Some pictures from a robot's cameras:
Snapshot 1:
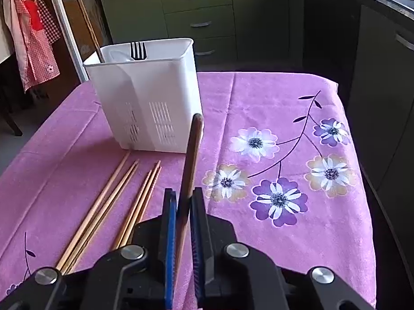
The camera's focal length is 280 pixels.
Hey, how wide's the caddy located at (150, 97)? 14.1 centimeters
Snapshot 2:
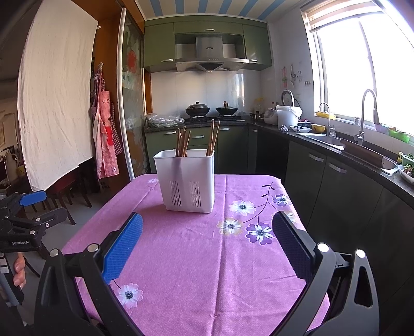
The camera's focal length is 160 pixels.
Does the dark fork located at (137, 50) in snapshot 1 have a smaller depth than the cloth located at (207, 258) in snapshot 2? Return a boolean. false
